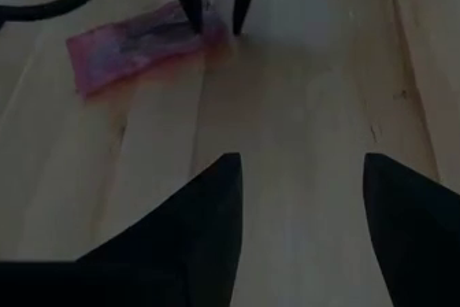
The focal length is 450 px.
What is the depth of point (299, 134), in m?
0.26
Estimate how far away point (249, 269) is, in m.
0.22
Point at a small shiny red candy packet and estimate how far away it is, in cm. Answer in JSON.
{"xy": [122, 47], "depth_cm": 32.2}
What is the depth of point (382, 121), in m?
0.26
